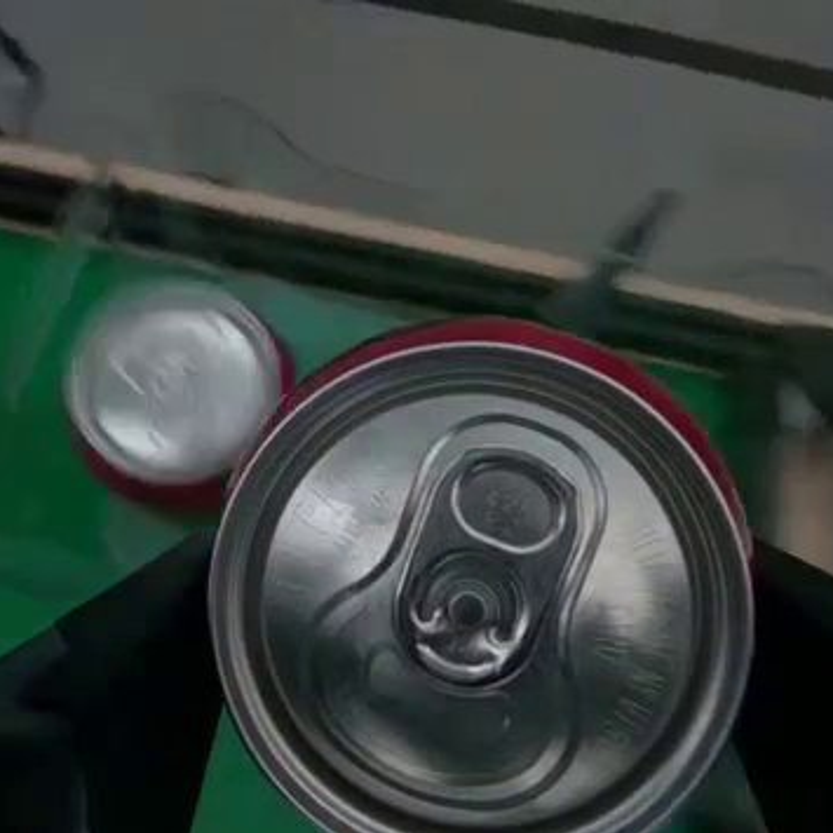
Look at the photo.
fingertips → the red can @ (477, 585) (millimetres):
26
